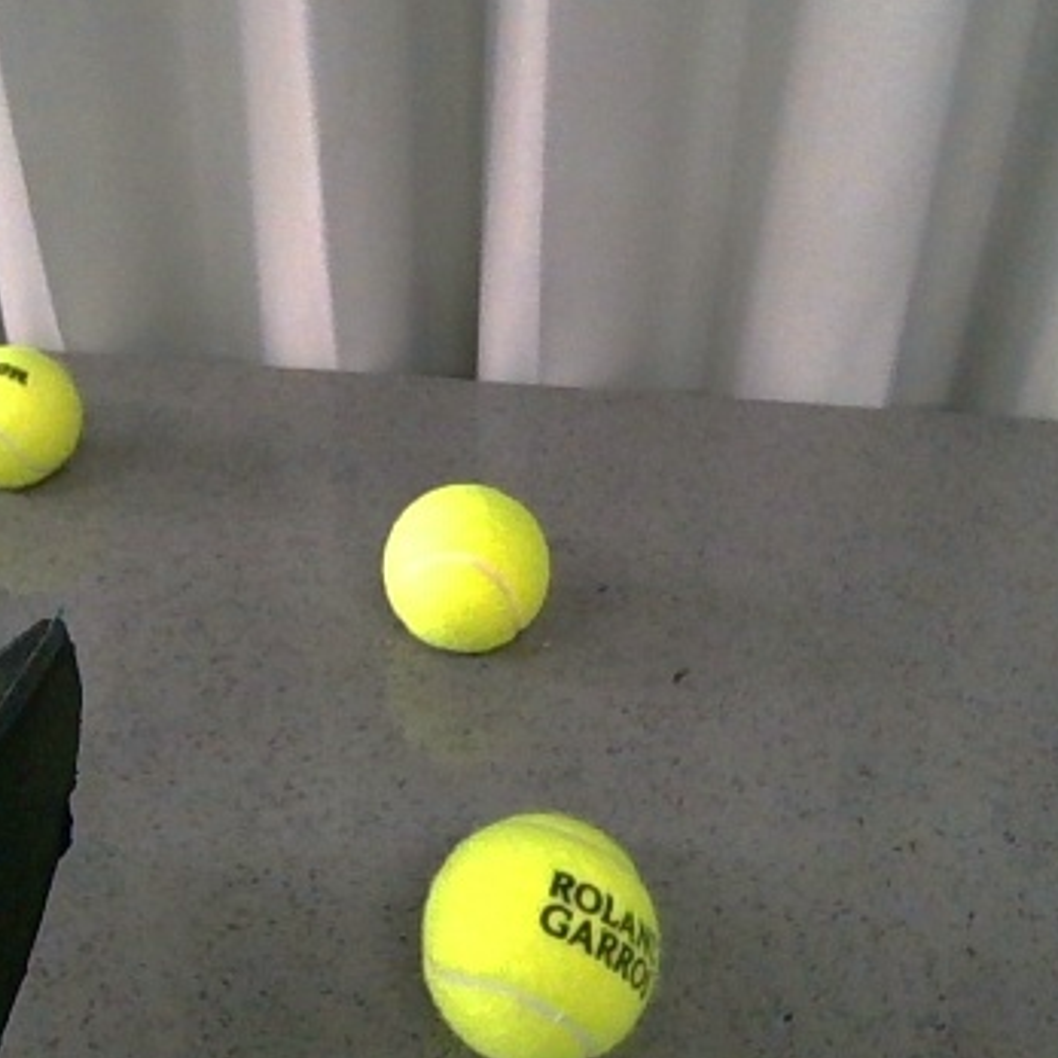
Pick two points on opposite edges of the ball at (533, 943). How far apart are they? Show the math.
Physical size ≈ 6.5 cm
Edge pixels: (425, 943), (660, 943)
Apparent size = 660 − 425 = 235 px
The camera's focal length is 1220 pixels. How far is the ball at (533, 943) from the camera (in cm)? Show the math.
Distance from the camera = focal length × physical size / apparent size = 1220 × 6.5 / 235 = 33.7 cm
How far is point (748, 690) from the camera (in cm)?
48.6
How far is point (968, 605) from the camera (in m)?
0.54
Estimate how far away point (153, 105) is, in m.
0.67
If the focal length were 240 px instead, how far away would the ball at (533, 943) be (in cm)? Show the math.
Distance from the camera = focal length × physical size / apparent size = 240 × 6.5 / 235 = 6.6 cm
